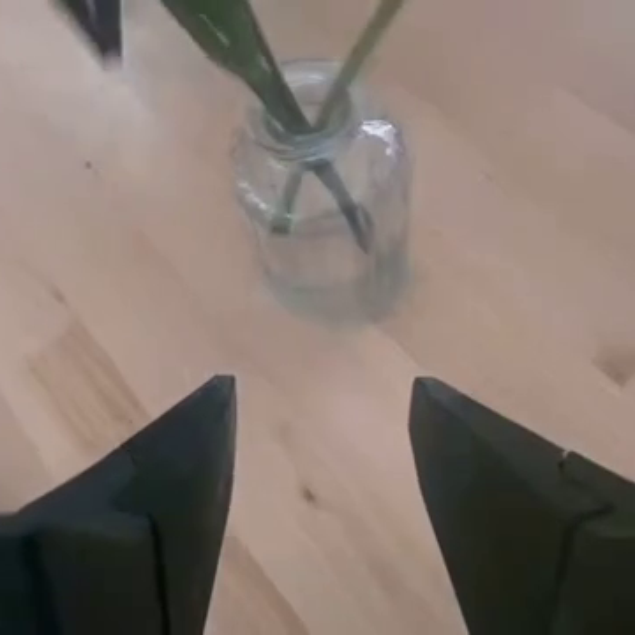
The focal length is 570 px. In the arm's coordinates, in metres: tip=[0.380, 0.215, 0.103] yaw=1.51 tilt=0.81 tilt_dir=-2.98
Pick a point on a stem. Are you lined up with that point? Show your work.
Stem: at (357, 53)
Going straight down, the gripper lands at: (370, 488)
Error right in the image ≈ 0.009 m, ignoring height (the point only appears left of the landing spot because of the viewpoint)
Error up in the image ≈ 0.212 m
Image right, in the arm's axes = (cos(yaw), sin(yaw)) = (cos(1.51), sin(1.51)) = (0.061, 0.998)
Image up, in the arm's axes = (-sin(yaw), cos(yaw)) = (-0.998, 0.061)
Move = error right × image right + error up × image up = 0.009 × (0.061, 0.998) + 0.212 × (-0.998, 0.061) = (-0.211, 0.022) m
Target = tip + move = (0.380, 0.215) + (-0.211, 0.022) = (0.169, 0.237) m
Distance to move = √((-0.211)² + 0.022²) = 0.212 m
Lined up (within 0.02 m)? 0.212 ≥ 0.02, so no
